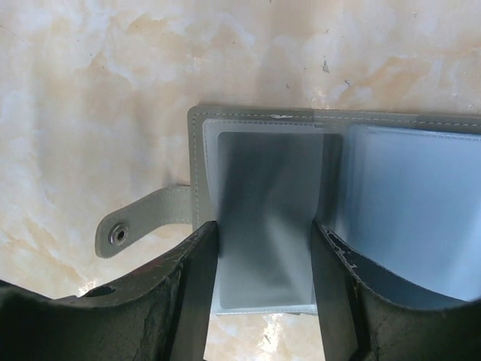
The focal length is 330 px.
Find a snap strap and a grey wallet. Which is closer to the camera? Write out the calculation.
Snap strap: at (138, 222), depth ≈ 16.2 cm
Grey wallet: at (375, 120), depth ≈ 13.8 cm
Compare the depths: 13.8 < 16.2
Closer: grey wallet
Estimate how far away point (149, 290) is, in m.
0.072
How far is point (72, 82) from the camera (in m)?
0.169
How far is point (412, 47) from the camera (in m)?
0.129
